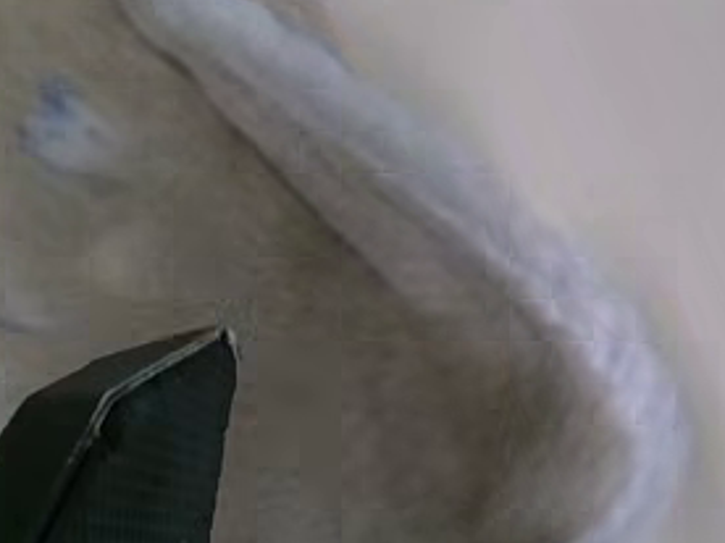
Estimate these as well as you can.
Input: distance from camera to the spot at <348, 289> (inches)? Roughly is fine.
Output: 6 inches.
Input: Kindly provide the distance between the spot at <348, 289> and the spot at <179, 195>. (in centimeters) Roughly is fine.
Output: 3 centimeters.
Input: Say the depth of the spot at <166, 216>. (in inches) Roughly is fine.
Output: 6 inches.
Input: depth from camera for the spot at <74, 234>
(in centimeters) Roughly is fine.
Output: 14 centimeters.
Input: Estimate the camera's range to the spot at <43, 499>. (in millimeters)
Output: 69 millimeters.
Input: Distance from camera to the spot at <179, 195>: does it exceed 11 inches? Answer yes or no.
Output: No.
